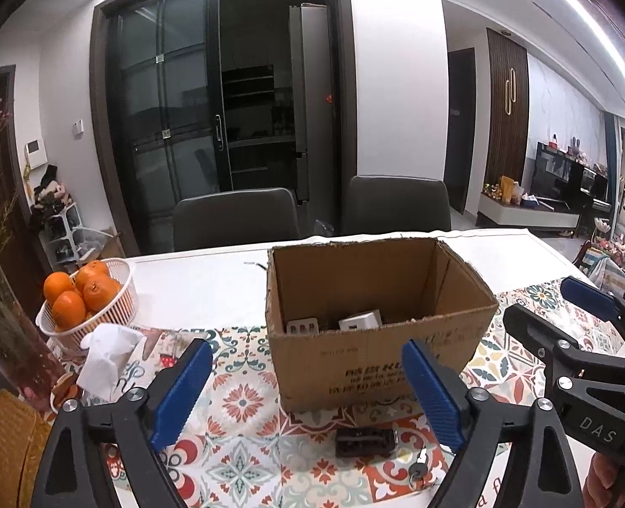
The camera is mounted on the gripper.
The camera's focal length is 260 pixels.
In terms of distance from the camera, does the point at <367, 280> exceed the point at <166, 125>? No.
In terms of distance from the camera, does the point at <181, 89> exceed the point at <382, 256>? Yes.
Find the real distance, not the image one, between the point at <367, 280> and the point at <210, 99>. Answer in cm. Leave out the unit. 137.9
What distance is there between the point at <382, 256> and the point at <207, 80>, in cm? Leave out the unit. 141.6
